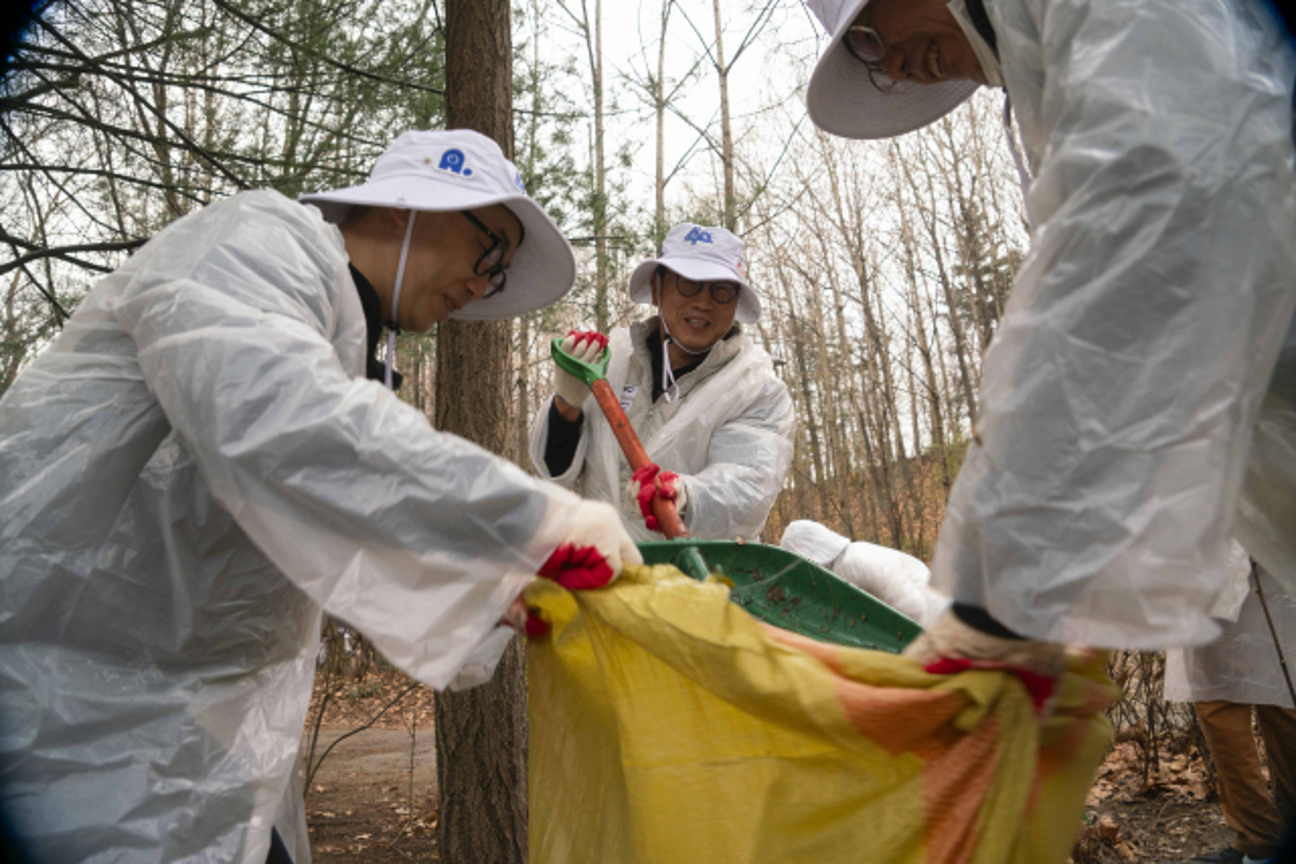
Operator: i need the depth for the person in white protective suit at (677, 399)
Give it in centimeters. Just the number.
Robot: 207.2
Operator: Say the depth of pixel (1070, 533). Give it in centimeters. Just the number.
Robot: 81.6
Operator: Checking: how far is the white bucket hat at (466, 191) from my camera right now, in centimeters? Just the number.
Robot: 121.7
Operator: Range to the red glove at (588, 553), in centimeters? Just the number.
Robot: 98.5
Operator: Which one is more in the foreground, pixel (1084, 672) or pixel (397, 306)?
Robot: pixel (1084, 672)
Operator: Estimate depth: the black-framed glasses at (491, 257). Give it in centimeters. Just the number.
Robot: 131.9
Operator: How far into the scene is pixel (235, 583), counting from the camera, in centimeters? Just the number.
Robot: 105.3
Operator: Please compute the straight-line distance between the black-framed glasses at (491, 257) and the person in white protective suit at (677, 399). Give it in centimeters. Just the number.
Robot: 82.1
